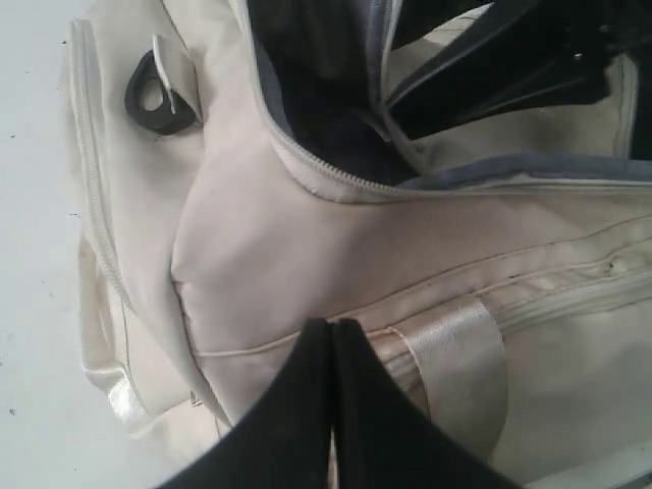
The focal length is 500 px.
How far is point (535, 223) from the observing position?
210 mm

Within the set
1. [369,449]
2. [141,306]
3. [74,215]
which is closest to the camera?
[369,449]

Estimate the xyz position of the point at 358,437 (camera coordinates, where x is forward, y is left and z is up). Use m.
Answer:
(0.071, -0.005, -0.030)

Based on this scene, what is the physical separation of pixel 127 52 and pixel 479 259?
0.584 feet

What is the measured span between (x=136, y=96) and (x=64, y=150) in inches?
9.38

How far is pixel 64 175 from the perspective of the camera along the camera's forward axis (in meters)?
0.397

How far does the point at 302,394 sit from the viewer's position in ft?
0.271

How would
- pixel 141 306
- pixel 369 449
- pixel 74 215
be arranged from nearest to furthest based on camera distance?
pixel 369 449 < pixel 141 306 < pixel 74 215

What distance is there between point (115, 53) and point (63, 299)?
0.186 m

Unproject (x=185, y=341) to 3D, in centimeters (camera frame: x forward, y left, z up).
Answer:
(17.1, 4.7, -4.1)

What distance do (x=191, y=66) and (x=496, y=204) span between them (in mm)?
142

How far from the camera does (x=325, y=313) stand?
0.165 m

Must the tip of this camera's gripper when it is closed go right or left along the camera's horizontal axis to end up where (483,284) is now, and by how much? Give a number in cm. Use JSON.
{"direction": "right", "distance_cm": 6.1}

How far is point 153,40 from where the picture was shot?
0.218 m

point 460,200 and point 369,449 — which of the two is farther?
point 460,200

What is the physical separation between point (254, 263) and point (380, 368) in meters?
0.076

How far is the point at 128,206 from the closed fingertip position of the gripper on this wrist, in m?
0.107

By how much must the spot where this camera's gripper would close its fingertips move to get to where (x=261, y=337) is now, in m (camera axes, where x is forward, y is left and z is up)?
(0.044, 0.022, -0.006)

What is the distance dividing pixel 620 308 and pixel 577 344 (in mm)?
28

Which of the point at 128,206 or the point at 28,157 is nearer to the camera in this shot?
the point at 128,206

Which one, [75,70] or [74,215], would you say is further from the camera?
[74,215]

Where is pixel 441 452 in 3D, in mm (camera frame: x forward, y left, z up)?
(67, -16, -31)

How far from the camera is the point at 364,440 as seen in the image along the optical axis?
2.76 inches

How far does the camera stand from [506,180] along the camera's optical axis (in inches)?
7.58

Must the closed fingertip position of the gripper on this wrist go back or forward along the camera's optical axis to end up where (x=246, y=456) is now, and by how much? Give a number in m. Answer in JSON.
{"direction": "back", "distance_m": 0.054}

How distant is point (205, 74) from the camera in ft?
0.702

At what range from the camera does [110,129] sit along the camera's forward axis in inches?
8.09
